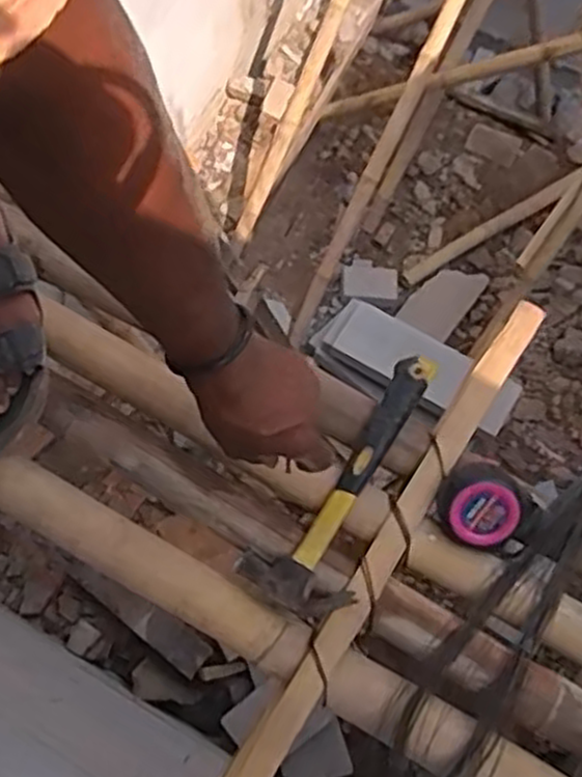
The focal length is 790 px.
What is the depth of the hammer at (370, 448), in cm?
70.6
